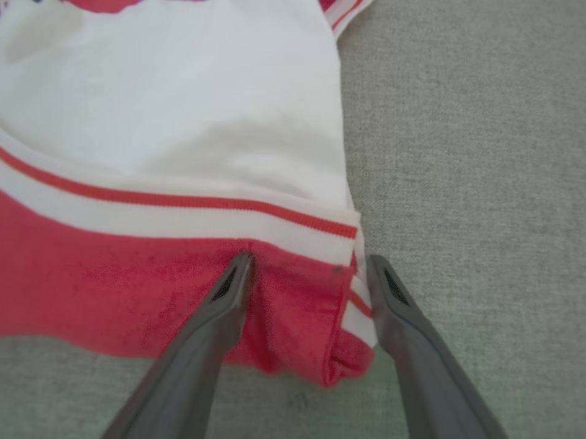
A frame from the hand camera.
(1) I need to know: is point column 190, row 399 nearer the camera than point column 386, row 235 is? Reply YES or NO.
Solution: YES
(2) What is the distance between the camera and point column 566, row 338 (metres)?
Solution: 0.09m
(3) Which is closer: point column 78, row 358, point column 361, row 96?
Solution: point column 78, row 358
(4) Please report the distance between the lens and point column 302, row 391. [metres]
Solution: 0.09m
(5) Would you say point column 243, row 364 sits under 0.21m away from the camera? Reply YES or NO.
Solution: YES
